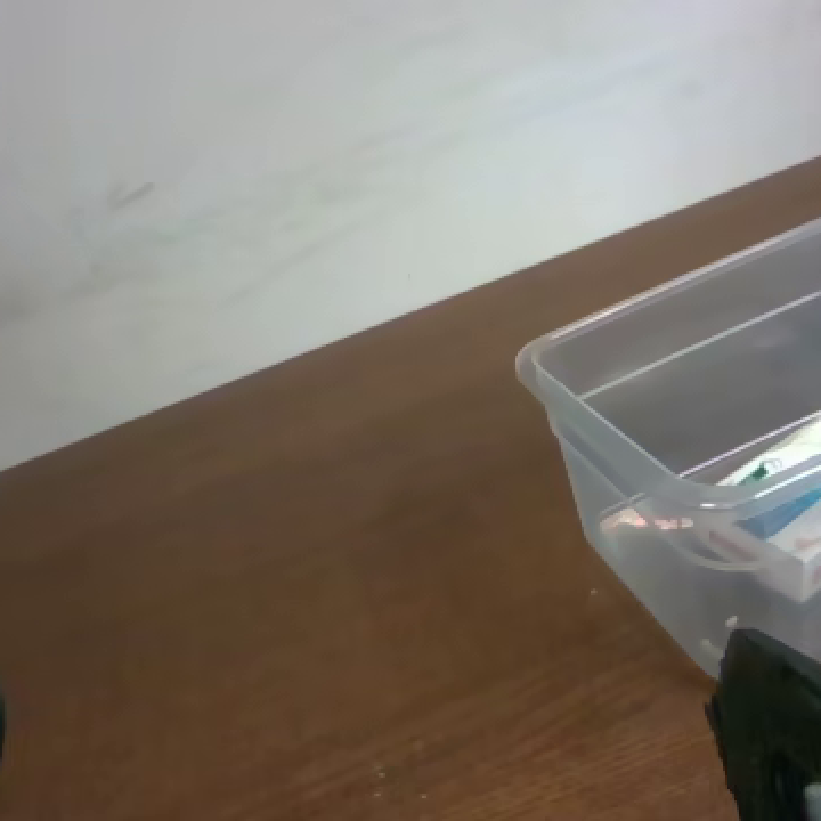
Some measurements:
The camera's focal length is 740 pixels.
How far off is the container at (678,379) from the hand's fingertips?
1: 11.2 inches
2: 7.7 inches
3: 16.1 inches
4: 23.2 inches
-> 1
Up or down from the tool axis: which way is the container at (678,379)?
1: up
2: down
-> 2
